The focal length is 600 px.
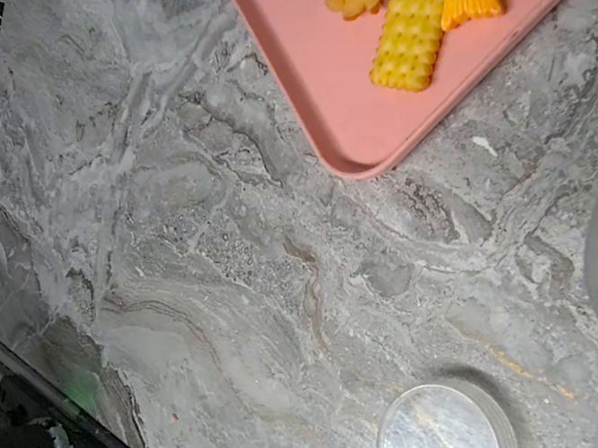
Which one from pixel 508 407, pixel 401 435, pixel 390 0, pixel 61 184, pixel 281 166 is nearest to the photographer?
pixel 508 407

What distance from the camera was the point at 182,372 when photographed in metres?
0.401

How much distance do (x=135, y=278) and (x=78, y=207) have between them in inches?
3.77

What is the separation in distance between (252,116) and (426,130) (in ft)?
0.425

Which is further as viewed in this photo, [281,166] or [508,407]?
[281,166]

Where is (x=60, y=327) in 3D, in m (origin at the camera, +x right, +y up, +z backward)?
(-0.195, -0.083, -0.505)

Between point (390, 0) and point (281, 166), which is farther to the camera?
point (281, 166)

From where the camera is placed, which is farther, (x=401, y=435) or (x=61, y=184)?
(x=61, y=184)

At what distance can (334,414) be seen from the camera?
31.8 cm

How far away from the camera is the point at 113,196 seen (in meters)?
0.474

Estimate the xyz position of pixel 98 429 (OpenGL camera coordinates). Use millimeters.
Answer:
(-152, -148, -455)

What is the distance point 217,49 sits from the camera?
1.361 ft

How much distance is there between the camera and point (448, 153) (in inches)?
11.62

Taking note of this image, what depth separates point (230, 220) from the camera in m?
0.389

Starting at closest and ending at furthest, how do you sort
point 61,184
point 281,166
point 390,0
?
point 390,0
point 281,166
point 61,184

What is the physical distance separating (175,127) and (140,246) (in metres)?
0.084

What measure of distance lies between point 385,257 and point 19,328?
0.384 meters

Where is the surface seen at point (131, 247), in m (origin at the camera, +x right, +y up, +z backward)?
(-0.122, -0.018, -0.453)

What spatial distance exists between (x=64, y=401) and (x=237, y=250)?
22.0 cm

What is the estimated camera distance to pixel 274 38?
1.231 feet

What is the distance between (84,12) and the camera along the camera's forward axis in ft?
1.722

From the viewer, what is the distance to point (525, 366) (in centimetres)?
25.6

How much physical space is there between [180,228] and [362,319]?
6.30 inches
